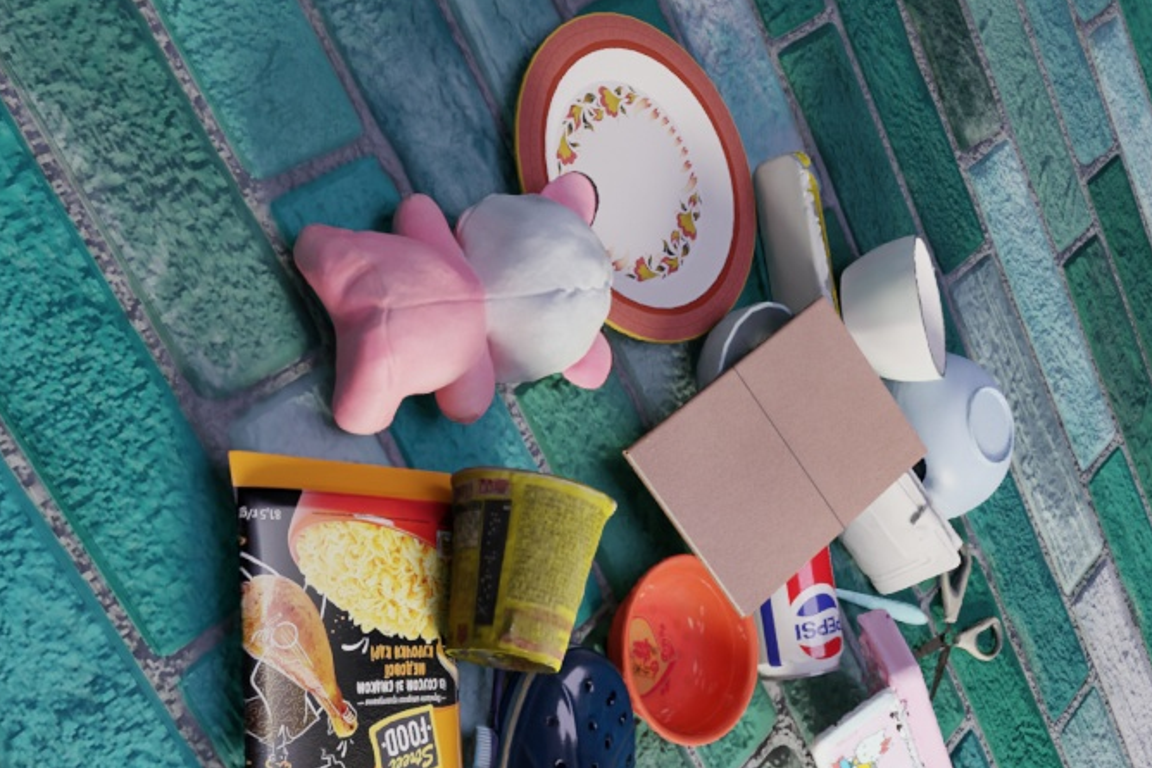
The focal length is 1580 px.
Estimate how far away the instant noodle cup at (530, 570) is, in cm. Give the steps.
Opposite edges: (529, 471), (529, 671)
Actual span: about 11.9 cm
Span in pixels = 671 - 471 = 200 px
Distance = focal length * actual span / span in pixels = 1580 * 11.9 / 200 = 94.0 cm
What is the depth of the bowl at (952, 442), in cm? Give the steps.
Opposite edges: (947, 355), (995, 492)
Actual span: about 12.3 cm
Span in pixels = sqrt((995 - 947)^2 + (492 - 355)^2) = 145 px
Distance = focal length * actual span / span in pixels = 1580 * 12.3 / 145 = 134.0 cm
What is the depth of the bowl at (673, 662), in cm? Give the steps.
Opposite edges: (629, 592), (740, 718)
Actual span: about 11.5 cm
Span in pixels = sqrt((740 - 629)^2 + (718 - 592)^2) = 168 px
Distance = focal length * actual span / span in pixels = 1580 * 11.5 / 168 = 108.2 cm
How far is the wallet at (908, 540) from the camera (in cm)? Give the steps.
Opposite edges: (892, 484), (952, 571)
Actual span: about 8.4 cm
Span in pixels = sqrt((952 - 892)^2 + (571 - 484)^2) = 106 px
Distance = focal length * actual span / span in pixels = 1580 * 8.4 / 106 = 125.2 cm
